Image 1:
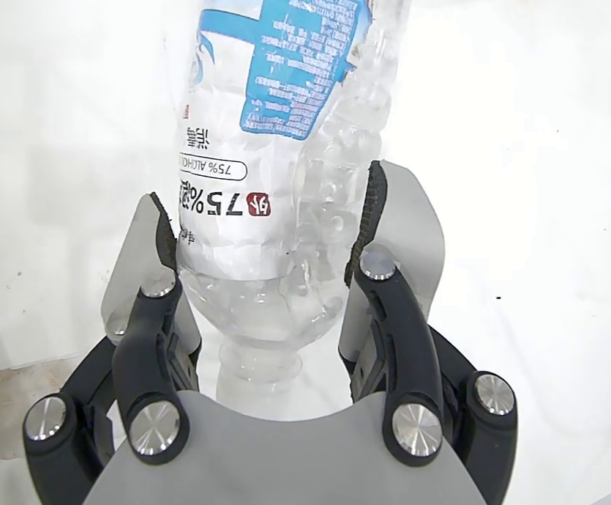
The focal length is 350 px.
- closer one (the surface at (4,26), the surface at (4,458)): The surface at (4,26).
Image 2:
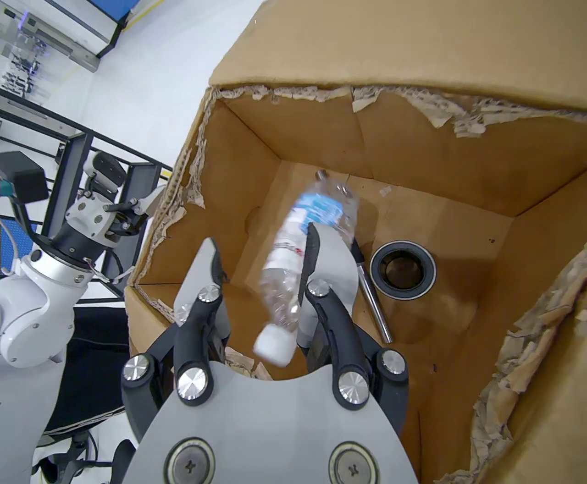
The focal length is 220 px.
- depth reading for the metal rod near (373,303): 10 inches.
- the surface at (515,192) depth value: 7 inches.
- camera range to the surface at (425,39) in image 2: 5 inches.
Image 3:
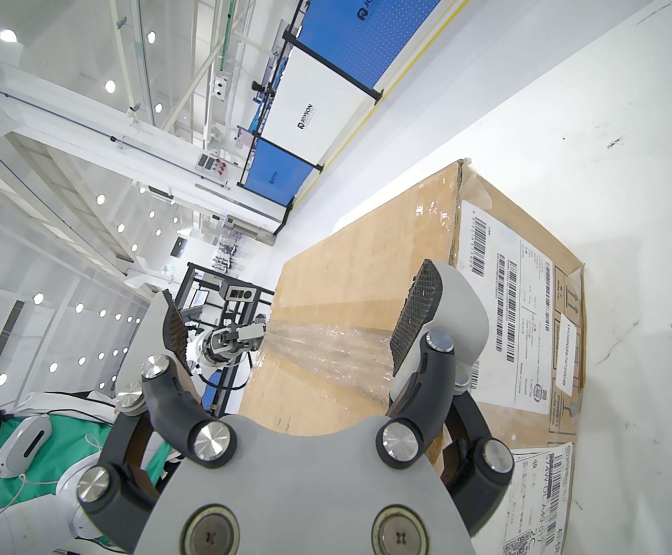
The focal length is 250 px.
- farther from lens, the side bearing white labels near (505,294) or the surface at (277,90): The surface at (277,90).
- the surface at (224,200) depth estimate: 167 inches.
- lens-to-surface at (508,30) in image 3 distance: 48 inches.
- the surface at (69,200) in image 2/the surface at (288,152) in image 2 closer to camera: The surface at (288,152) in image 2.
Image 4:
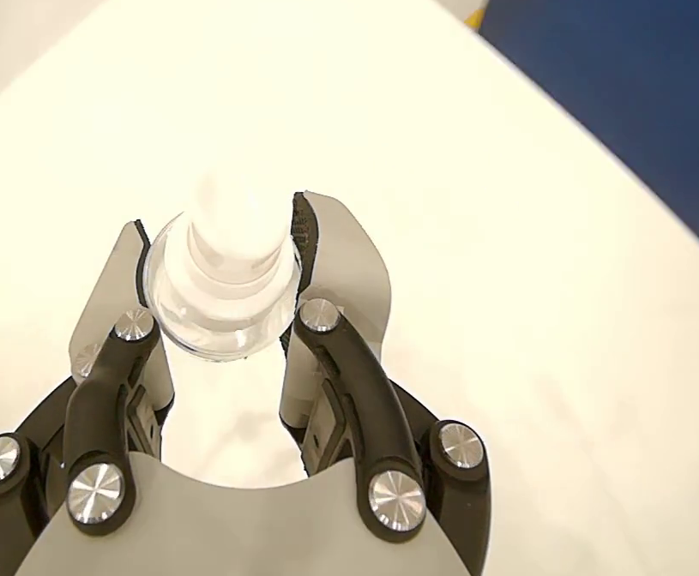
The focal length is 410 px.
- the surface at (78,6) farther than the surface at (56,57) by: 29 inches.
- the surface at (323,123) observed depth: 10 inches.
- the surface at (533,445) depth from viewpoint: 9 inches.
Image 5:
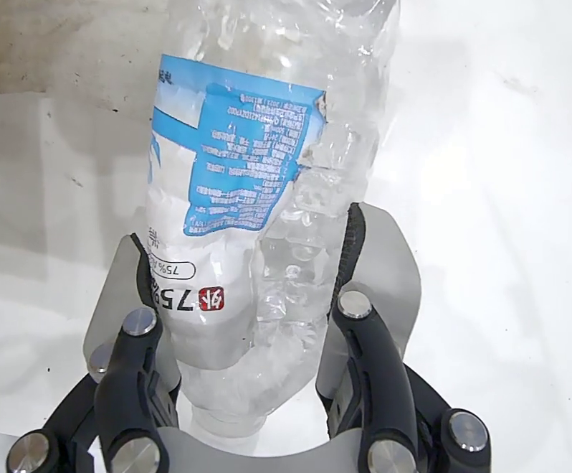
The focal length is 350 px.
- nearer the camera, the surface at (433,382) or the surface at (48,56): The surface at (48,56).
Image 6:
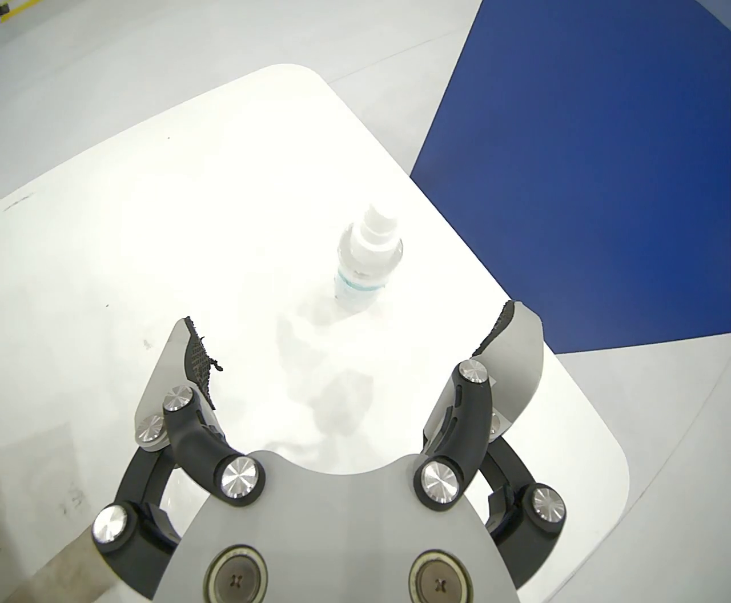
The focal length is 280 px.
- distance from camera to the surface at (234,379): 9 inches.
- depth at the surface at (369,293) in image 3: 7 inches.
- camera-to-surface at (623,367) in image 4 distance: 9 inches.
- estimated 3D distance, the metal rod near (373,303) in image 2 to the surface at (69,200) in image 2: 45 inches.
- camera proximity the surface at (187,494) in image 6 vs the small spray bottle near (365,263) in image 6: The small spray bottle near (365,263) in image 6.
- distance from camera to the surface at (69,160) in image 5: 6 inches.
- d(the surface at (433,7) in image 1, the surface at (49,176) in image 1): 8 inches.
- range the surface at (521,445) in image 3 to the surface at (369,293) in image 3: 5 inches.
